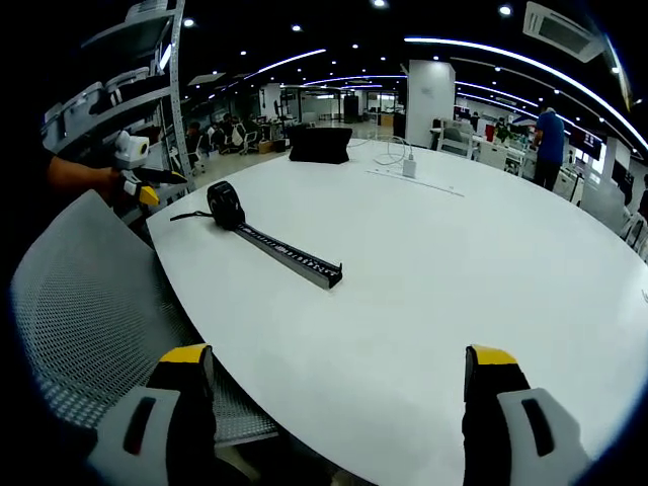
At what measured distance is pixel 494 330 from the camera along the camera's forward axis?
0.185 m

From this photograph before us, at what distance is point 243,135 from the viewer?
439.0cm

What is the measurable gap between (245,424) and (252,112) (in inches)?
262.36

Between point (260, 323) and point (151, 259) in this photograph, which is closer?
point (260, 323)

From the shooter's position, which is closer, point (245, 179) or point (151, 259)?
point (151, 259)

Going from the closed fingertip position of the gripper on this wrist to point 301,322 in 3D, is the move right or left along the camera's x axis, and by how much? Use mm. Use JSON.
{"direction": "left", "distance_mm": 37}

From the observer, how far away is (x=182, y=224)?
426 millimetres

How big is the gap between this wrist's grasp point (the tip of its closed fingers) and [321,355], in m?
0.076

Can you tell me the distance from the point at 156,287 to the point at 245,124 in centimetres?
549.8

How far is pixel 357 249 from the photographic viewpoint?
0.320 meters

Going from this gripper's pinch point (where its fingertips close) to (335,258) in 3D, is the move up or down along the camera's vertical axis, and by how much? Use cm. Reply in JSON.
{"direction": "up", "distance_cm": 4.8}

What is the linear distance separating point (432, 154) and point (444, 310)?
3.136ft

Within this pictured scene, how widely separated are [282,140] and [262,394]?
200.36 inches

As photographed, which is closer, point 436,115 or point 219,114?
point 436,115

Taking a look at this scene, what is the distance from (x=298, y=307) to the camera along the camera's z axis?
23.8 cm

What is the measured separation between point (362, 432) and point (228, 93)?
7.065 meters

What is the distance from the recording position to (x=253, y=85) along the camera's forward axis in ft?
15.389

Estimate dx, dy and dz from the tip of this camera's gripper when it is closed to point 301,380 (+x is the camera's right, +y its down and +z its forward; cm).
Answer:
(-3.2, 5.7, 4.3)

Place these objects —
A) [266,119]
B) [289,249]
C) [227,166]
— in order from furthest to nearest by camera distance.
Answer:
[266,119] > [227,166] > [289,249]

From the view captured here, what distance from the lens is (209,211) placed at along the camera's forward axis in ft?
1.541

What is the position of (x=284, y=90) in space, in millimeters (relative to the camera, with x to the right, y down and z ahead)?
(-1410, -4633, 4932)

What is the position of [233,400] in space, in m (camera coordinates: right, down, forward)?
(-0.089, 0.137, 0.143)

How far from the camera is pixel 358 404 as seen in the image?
14.7 cm

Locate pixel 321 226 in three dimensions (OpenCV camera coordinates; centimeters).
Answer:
(-1.9, -4.0, 37.6)

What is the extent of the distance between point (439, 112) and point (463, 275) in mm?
5642

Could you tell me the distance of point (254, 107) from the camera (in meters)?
5.009

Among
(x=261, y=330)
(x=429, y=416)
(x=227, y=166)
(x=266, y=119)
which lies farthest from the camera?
(x=266, y=119)
